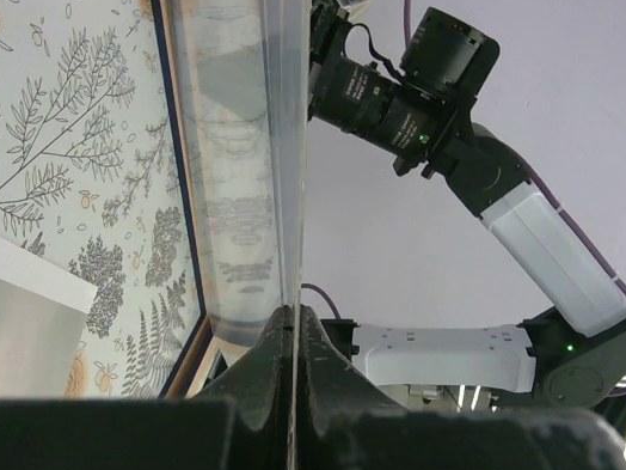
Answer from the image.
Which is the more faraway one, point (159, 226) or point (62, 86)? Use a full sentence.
Of point (159, 226) and point (62, 86), the one farther from the camera is point (159, 226).
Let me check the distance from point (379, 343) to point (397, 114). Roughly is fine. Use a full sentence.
Going straight from point (379, 343) to point (397, 114) covers 10 inches.
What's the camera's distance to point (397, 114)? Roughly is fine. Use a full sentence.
Point (397, 114) is at a depth of 16 inches.
